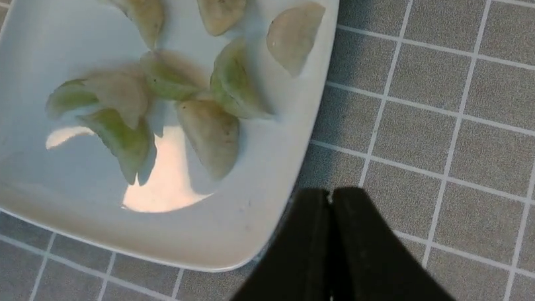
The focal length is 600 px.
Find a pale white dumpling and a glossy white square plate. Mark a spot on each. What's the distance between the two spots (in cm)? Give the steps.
Pale white dumpling: at (293, 29), depth: about 36.7 cm
Glossy white square plate: at (37, 168), depth: about 40.3 cm
Difference in the image plane: about 19.4 cm
Depth difference = 40.3 - 36.7 = 3.6 cm
Total distance = sqrt(difference in the image plane^2 + depth difference^2) = sqrt(19.4^2 + 3.6^2) = 19.7 cm
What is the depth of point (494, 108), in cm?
35.5
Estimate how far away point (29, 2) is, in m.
0.43
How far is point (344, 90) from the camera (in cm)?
37.7
